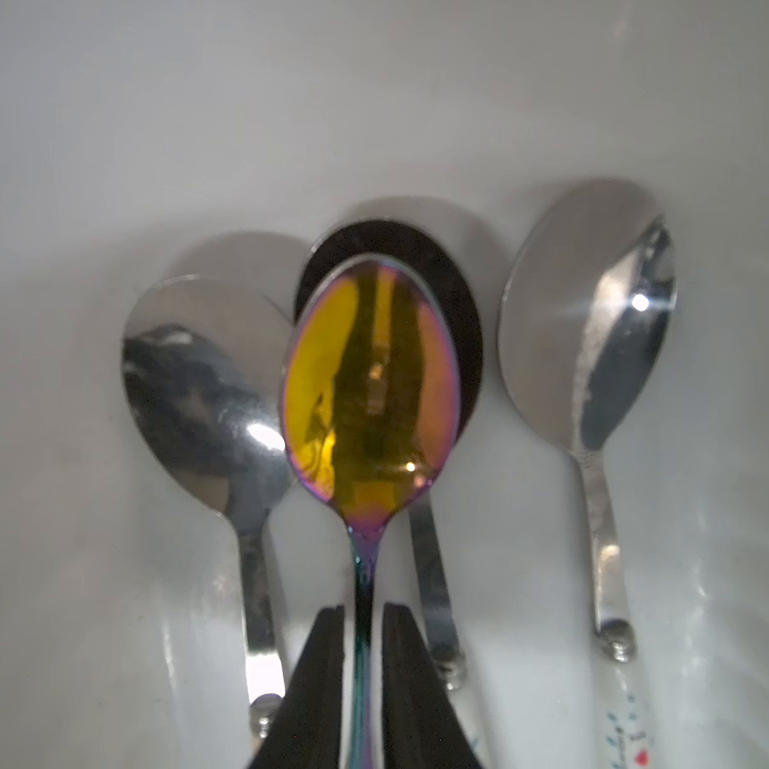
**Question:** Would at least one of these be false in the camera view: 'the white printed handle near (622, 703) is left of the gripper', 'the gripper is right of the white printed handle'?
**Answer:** yes

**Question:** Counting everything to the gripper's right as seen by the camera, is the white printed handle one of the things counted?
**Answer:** yes

